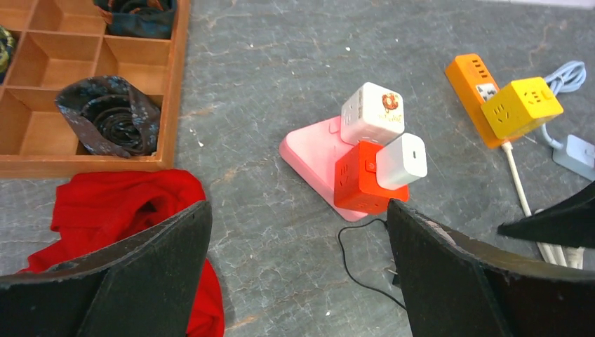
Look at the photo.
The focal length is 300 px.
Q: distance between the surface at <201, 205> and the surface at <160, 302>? Approximately 4.8 cm
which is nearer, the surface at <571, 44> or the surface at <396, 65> The surface at <396, 65>
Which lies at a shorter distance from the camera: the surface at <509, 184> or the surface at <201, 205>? The surface at <201, 205>
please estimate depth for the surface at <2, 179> Approximately 33.5 cm
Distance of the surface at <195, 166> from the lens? Approximately 38.0 cm
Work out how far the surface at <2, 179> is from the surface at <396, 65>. Approximately 55.2 cm
